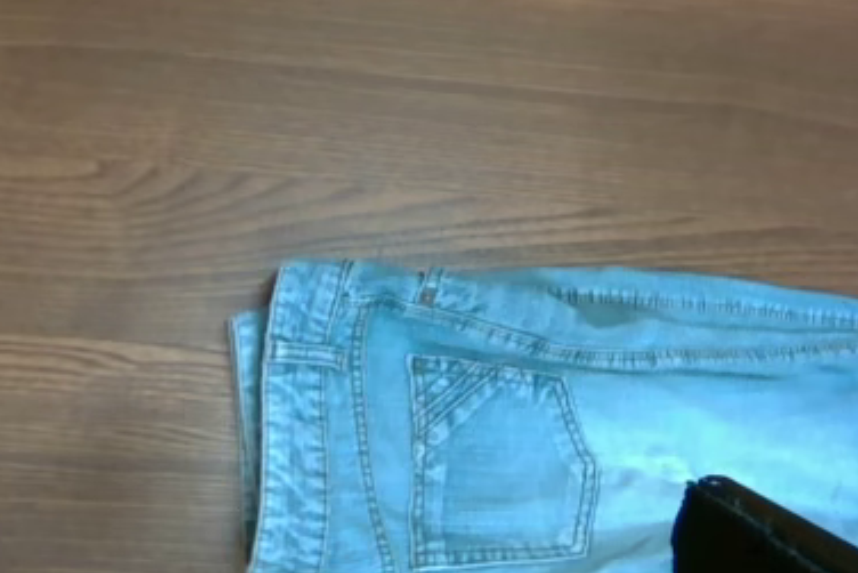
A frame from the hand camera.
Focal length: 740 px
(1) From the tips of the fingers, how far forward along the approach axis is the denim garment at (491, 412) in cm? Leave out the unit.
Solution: 31.2
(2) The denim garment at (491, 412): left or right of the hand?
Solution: right
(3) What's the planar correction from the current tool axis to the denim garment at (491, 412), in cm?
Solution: right: 10.2, then down: 23.8
